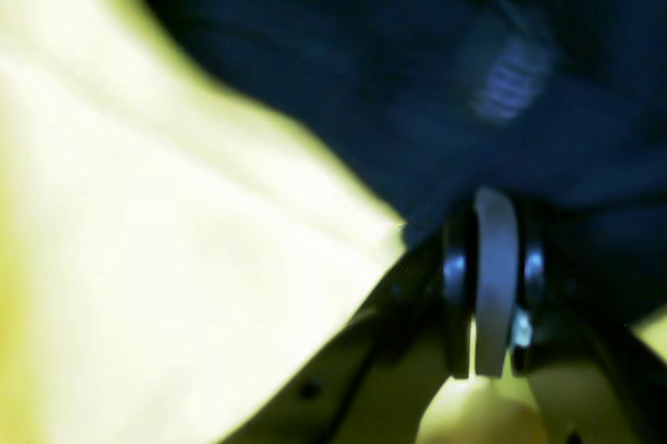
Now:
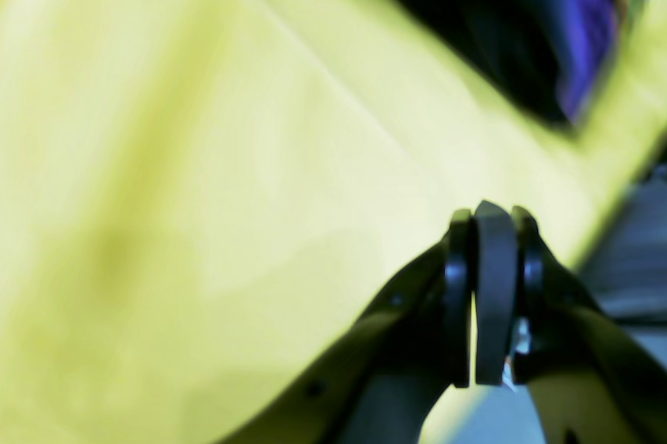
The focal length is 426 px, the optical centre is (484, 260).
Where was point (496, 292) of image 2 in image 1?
moved
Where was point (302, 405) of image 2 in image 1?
on the gripper
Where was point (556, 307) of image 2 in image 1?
on the gripper
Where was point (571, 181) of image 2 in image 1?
out of view
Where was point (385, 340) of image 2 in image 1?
on the gripper
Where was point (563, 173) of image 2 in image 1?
out of view
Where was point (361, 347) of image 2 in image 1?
on the gripper
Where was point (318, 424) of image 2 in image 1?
on the gripper
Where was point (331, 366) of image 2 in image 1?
on the gripper
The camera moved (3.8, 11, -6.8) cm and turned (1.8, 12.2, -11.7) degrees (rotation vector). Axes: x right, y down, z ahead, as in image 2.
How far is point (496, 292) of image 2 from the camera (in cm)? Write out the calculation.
Match in image 1: it moved, so can't triangulate
Depth: about 9.0 cm
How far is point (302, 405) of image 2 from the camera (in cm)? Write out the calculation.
Match in image 1: it moves with the camera, so can't triangulate
Depth: about 6.0 cm
